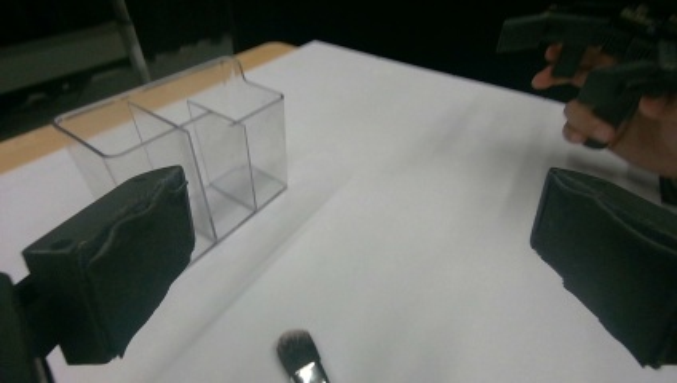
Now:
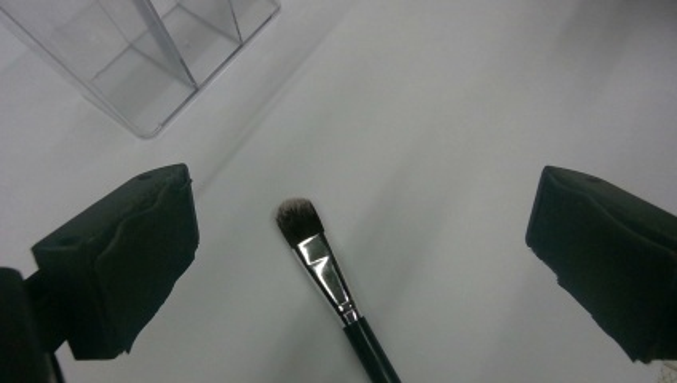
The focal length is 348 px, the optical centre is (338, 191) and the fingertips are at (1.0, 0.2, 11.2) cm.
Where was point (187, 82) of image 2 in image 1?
[210, 237]
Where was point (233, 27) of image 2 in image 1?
[251, 199]
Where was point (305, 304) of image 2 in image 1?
out of view
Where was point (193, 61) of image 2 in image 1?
[217, 221]
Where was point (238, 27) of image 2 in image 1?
[255, 199]
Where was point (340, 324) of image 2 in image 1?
out of view
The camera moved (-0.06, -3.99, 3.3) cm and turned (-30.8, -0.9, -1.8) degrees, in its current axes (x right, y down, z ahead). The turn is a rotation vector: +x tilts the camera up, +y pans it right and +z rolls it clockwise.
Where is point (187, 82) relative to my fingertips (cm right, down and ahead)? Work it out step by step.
Same point in image 1: (210, 237)
Lens distortion: small
With the camera's turn undone = (210, 237) rotated by (30.8, 0.9, 1.8) degrees = (208, 37)
Shift in y = 37 - 82 = -45 px
Pixels from centre = 37 - 191 = -154 px
Depth = (focal length · move down - pixels from centre · move ahead) / shift = (348 · (-3.99) - (-154) · 3.3) / (-45) = (-1388.52 - (-508.2)) / (-45) = -880.32 / (-45) = 19.6 cm
Right of the camera = (x - centre x) · depth / focal length = (187 - 338) · 19.6 / 348 = -8.5 cm
Down from the camera = (y - centre y) · depth / focal length = (82 - 191) · 19.6 / 348 = -6.1 cm
Offset = (right, down, depth) - fingertips = (-8.5, -6.1, 19.6) - (1.0, 0.2, 11.2) = (-9.5, -6.3, 8.4) cm
Between the fingers? no
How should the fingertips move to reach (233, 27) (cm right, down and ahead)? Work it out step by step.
Same point in image 1: (251, 199)
Lens distortion: small
With the camera's turn undone = (251, 199) rotated by (30.8, 0.9, 1.8) degrees = (247, -9)
Shift in y = -9 - 27 = -36 px
Pixels from centre = -9 - 191 = -200 px
Depth = (focal length · move down - pixels from centre · move ahead) / shift = (348 · (-3.99) - (-200) · 3.3) / (-36) = (-1388.52 - (-660)) / (-36) = -728.52 / (-36) = 20.2 cm
Right of the camera ≈ -6.2 cm
Down from the camera ≈ -9.7 cm
Offset = (right, down, depth) - fingertips = (-6.2, -9.7, 20.2) - (1.0, 0.2, 11.2) = (-7.2, -9.9, 9.0) cm
Between the fingers? no
